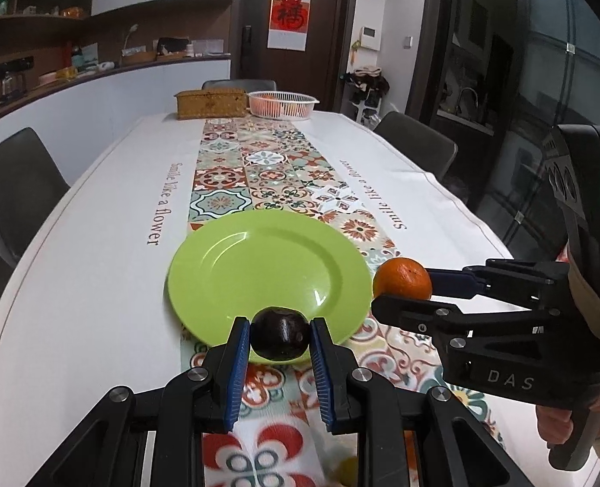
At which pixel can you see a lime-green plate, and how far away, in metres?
(239, 275), 0.281 metres

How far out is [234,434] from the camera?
16.0 cm

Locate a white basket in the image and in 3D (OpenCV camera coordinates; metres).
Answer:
(282, 103), at (-0.050, -0.477, 0.816)

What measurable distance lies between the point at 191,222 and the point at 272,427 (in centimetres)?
28.6

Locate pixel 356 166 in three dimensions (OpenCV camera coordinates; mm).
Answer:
(134, -179, 592)

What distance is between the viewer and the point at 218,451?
0.479 feet

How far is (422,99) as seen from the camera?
157.1 centimetres

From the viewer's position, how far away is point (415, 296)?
0.461ft

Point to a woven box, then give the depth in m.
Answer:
(211, 102), 0.796 m

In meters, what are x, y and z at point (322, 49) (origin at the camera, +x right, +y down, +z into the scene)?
(0.231, -1.709, 1.872)

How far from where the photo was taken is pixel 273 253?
316 millimetres

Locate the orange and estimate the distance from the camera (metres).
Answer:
(402, 278), 0.144 metres

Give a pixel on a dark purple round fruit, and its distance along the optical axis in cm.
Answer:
(281, 333), 10.6 cm

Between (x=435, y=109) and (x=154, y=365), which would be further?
(x=435, y=109)

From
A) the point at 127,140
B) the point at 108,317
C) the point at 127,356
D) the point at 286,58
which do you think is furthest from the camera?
the point at 286,58

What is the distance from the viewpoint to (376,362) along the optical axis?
0.226 meters

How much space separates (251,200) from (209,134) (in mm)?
393

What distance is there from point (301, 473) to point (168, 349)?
158 mm

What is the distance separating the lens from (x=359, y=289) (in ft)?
0.895

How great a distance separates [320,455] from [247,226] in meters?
0.270

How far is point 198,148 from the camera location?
0.579m

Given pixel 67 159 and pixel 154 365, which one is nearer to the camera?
pixel 154 365
